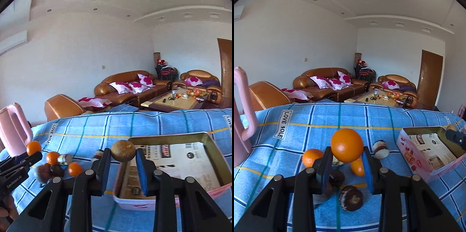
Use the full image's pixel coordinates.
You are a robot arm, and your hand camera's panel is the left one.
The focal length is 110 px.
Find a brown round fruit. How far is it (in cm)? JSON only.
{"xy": [123, 150], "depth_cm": 11.3}
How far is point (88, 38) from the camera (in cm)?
198.9
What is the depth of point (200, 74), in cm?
255.7
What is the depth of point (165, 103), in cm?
140.1
